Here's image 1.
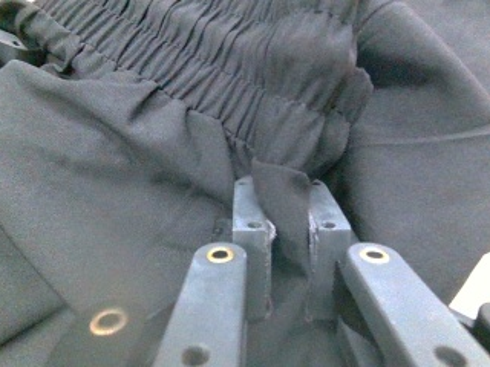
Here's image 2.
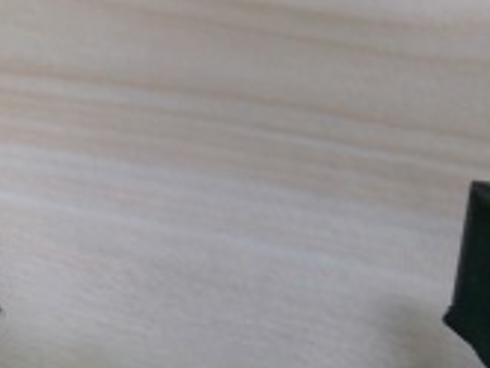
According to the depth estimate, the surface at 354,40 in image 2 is 172 millimeters from the camera.
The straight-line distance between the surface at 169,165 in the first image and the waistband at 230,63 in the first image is 50 millimeters.
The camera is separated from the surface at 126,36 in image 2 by 174 millimeters.
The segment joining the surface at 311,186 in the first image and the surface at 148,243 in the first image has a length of 61 millimeters.
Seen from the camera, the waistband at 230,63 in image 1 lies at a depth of 138 millimeters.
